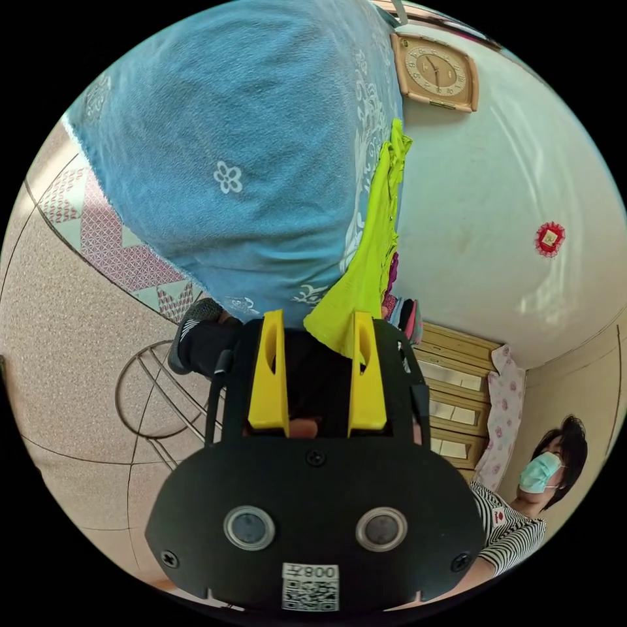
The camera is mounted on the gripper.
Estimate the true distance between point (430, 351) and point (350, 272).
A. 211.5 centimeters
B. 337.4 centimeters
B.
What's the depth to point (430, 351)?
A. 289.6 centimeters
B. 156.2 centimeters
A.
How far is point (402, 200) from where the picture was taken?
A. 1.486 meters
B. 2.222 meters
A.
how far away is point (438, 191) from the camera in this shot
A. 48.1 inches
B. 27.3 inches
A.
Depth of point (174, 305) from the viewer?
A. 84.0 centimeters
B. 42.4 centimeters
A.
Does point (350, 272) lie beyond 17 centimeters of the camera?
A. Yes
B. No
A.
